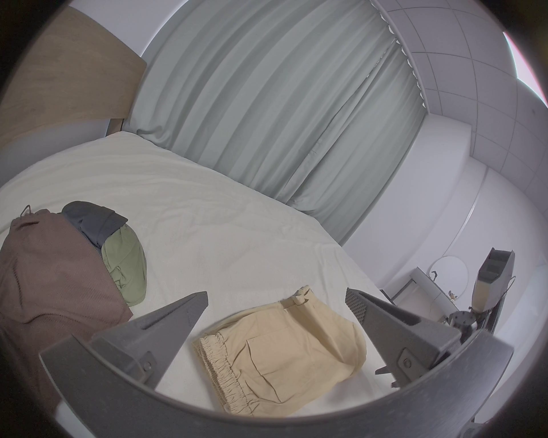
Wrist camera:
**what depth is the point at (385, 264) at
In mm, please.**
Approx. 1631 millimeters.

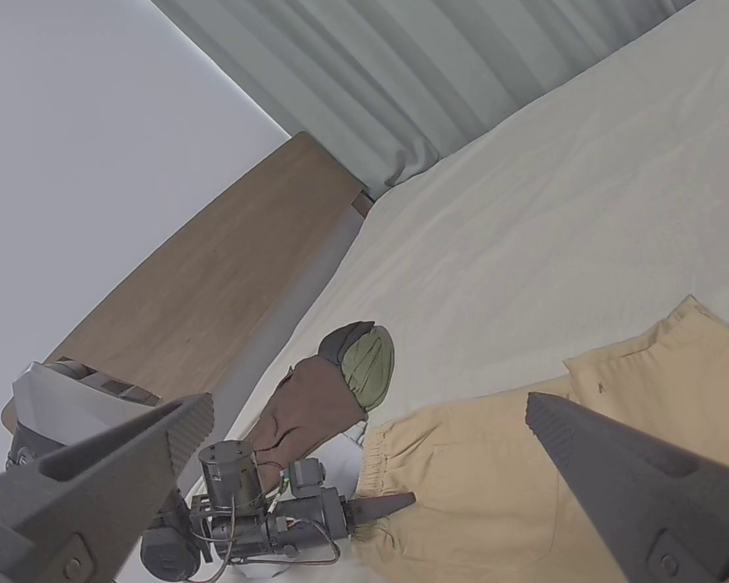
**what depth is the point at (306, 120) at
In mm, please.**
Approx. 1330 millimeters.

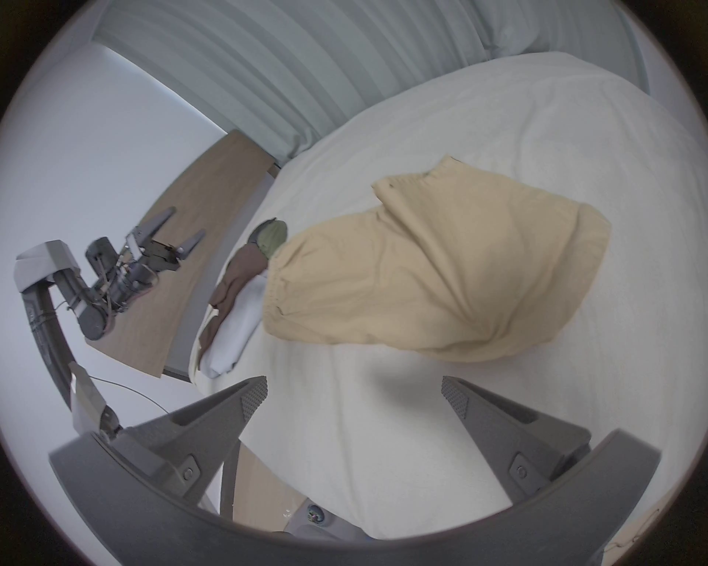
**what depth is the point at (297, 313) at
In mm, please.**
Approx. 252 millimeters.

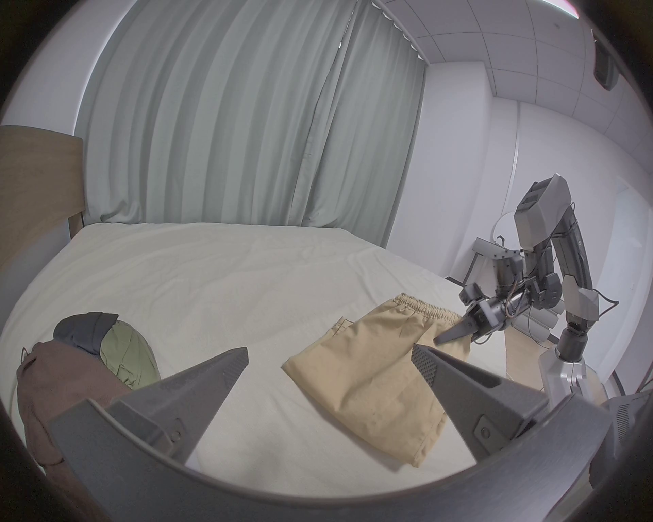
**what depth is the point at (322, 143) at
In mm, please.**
Approx. 1183 millimeters.

